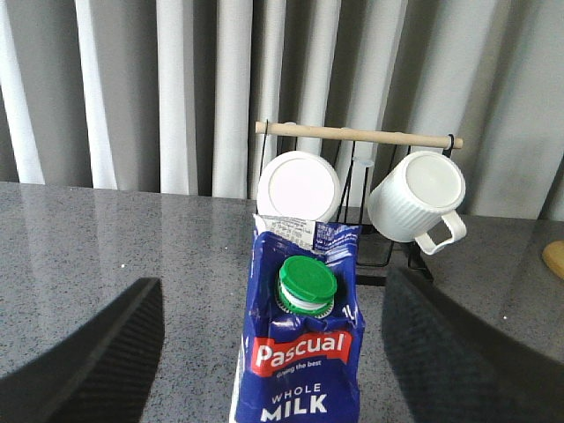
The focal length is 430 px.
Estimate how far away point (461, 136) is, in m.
0.679
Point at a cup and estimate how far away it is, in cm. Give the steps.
Pixel: (419, 194)
Edge pixels: (392, 239), (460, 171)
Apparent size = sqrt((460 - 392)^2 + (239 - 171)^2) = 96 px
Actual size ≈ 10.9 cm
Depth = focal length * actual size / apparent size = 430 * 10.9 / 96 = 48.8 cm
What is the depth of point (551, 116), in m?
0.648
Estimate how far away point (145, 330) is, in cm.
10.0
